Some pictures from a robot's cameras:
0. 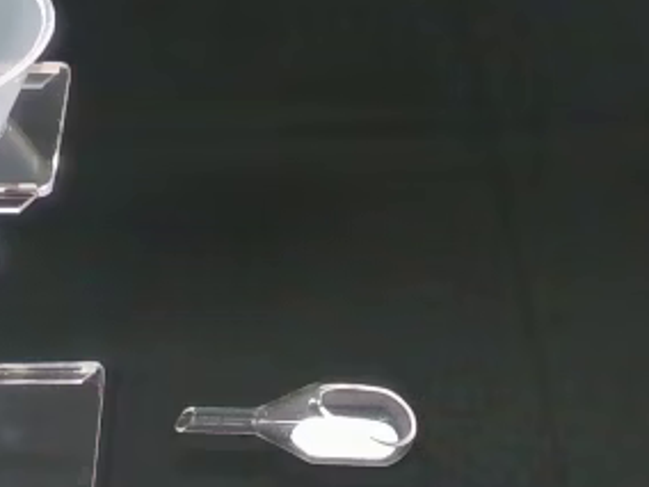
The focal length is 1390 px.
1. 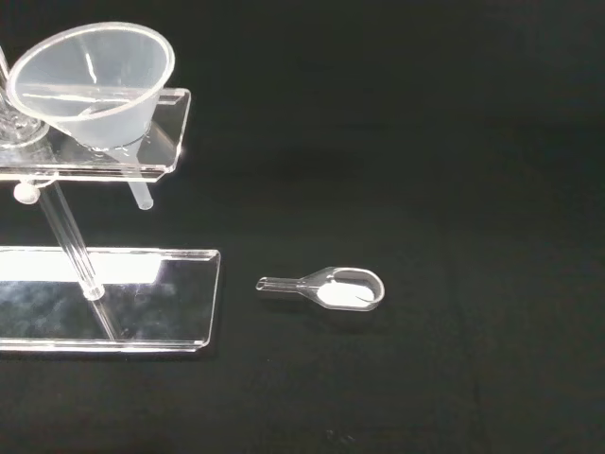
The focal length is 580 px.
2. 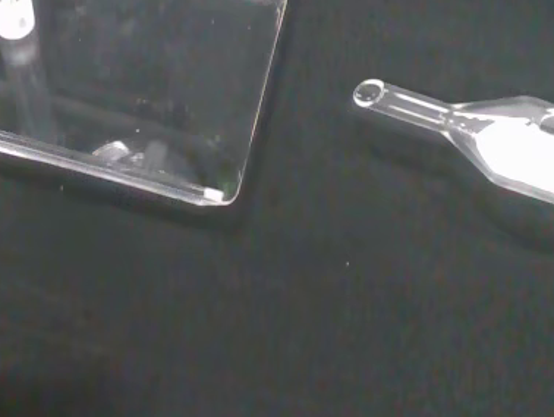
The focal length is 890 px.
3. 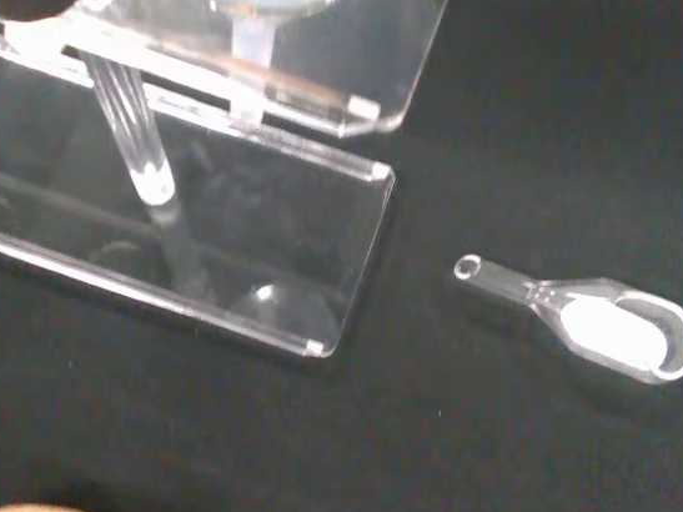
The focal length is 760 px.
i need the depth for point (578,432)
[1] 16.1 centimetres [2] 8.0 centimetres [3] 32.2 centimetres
3
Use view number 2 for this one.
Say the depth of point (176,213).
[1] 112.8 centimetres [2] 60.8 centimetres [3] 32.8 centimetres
3
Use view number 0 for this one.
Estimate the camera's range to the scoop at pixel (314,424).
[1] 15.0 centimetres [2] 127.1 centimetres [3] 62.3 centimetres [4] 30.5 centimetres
3
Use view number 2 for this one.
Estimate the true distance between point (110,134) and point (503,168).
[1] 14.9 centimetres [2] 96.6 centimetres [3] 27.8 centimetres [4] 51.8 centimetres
1
